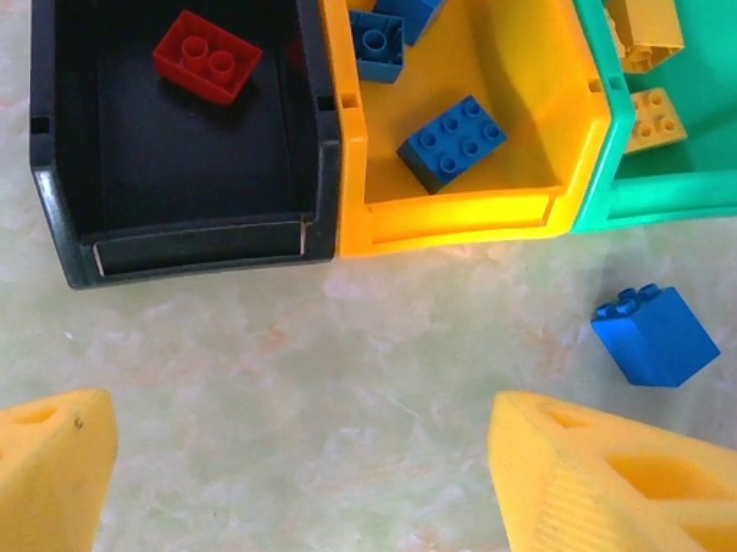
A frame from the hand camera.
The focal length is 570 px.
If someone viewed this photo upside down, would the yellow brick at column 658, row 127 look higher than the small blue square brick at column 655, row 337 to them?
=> no
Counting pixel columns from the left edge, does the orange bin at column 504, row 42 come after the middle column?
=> yes
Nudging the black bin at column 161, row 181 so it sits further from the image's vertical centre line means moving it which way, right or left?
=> left
